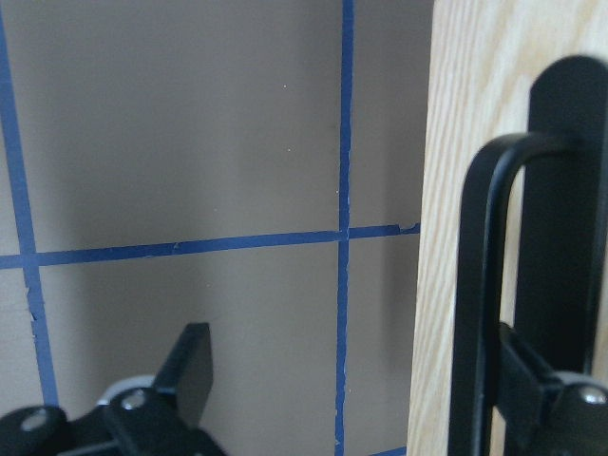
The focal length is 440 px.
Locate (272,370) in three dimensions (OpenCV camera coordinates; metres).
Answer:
(-0.035, 0.128, 0.395)

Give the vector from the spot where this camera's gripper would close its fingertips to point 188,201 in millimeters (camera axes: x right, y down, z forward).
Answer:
(-106, -58, 181)

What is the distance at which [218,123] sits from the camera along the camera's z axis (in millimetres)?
334

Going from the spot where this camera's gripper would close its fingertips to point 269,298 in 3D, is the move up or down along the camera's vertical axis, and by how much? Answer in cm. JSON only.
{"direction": "down", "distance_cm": 2.3}

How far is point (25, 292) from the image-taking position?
1.045ft

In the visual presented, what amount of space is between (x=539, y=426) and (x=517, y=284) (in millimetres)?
76

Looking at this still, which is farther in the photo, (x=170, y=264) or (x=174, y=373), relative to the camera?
(x=170, y=264)

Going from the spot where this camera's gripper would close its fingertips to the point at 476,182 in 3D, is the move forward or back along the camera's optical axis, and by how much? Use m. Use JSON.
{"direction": "back", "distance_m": 0.029}

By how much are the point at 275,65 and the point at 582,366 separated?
28.3 centimetres

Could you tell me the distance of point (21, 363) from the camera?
328 mm

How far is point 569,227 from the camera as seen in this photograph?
0.141m

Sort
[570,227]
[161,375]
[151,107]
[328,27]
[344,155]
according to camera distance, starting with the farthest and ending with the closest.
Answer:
1. [344,155]
2. [328,27]
3. [151,107]
4. [570,227]
5. [161,375]

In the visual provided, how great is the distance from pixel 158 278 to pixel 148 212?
0.053 metres

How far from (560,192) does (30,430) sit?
0.514 feet

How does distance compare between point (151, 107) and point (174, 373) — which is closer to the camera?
point (174, 373)

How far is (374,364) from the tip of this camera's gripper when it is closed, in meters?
0.289

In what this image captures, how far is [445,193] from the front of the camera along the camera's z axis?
0.204 meters

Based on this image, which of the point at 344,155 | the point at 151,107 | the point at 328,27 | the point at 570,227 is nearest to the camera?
the point at 570,227

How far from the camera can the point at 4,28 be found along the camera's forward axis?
11.05 inches

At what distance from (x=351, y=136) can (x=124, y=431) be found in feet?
1.023

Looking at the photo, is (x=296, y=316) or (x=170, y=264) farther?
(x=296, y=316)

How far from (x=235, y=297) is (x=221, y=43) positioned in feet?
0.650

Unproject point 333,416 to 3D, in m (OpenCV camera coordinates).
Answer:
(0.021, 0.183, 0.427)

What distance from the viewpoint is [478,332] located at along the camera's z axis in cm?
12.9

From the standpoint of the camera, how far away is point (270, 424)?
1.334 feet

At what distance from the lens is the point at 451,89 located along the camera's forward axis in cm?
19.6

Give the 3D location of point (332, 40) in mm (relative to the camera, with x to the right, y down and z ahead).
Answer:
(16, -146, 347)
